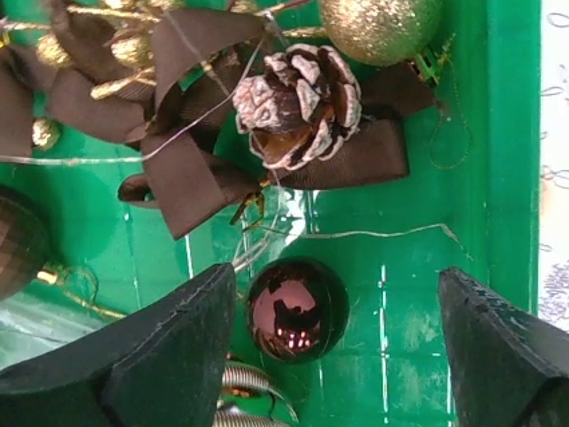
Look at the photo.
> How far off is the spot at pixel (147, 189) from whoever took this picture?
21.1 centimetres
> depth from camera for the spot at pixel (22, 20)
22.2 centimetres
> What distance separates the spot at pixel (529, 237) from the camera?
17.3 centimetres
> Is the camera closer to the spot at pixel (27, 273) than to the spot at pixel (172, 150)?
no
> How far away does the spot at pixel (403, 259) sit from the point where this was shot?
19.2 centimetres
